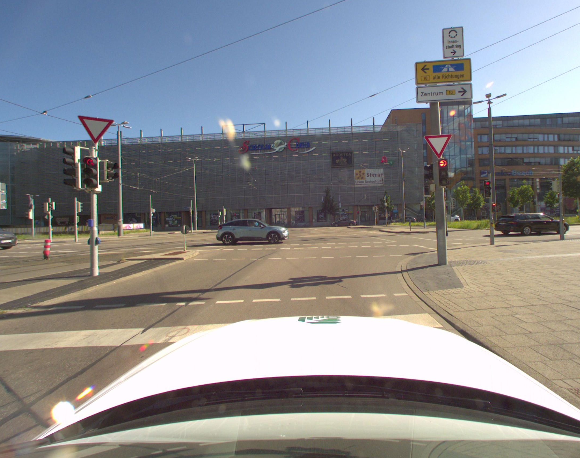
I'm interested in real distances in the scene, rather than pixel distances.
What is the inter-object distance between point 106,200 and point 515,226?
82.2 metres

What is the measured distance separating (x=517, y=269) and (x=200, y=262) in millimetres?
9598

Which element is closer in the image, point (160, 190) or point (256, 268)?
point (256, 268)

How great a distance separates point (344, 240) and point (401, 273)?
9.35 meters

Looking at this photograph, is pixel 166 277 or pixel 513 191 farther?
pixel 513 191

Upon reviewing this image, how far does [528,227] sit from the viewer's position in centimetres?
1559

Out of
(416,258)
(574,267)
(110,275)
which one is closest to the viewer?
(574,267)

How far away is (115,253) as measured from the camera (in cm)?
1357

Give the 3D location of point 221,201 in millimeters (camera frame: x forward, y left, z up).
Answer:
(66222, 16615, 6877)

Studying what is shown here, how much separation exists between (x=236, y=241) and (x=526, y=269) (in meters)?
13.4

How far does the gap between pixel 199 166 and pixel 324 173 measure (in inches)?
1221

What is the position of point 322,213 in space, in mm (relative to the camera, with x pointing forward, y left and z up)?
(62684, -8020, 3707)

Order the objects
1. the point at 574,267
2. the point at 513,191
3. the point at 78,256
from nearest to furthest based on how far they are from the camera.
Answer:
the point at 574,267 → the point at 78,256 → the point at 513,191

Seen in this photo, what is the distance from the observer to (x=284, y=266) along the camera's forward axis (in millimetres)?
8454

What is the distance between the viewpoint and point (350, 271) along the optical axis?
24.8 feet

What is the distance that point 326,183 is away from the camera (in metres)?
61.7

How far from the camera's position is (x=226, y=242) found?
1576 centimetres

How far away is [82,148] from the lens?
7.56 meters

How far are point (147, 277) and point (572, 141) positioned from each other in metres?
97.5

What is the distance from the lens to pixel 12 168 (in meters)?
74.4

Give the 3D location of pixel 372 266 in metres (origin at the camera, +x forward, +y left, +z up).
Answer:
(7.99, -2.62, -1.15)

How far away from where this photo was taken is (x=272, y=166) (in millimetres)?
63551
